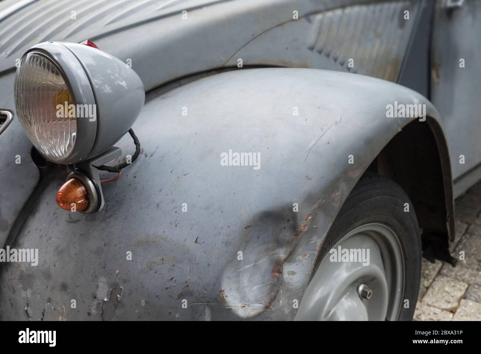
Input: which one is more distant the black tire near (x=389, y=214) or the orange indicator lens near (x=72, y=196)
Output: black tire
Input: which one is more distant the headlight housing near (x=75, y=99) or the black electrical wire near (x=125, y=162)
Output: black electrical wire
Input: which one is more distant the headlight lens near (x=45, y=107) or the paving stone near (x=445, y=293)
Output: paving stone
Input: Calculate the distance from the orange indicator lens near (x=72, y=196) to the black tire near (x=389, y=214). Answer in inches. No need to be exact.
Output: 24
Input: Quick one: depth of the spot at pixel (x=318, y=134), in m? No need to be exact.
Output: 1.07
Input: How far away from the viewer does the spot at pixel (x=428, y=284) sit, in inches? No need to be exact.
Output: 76
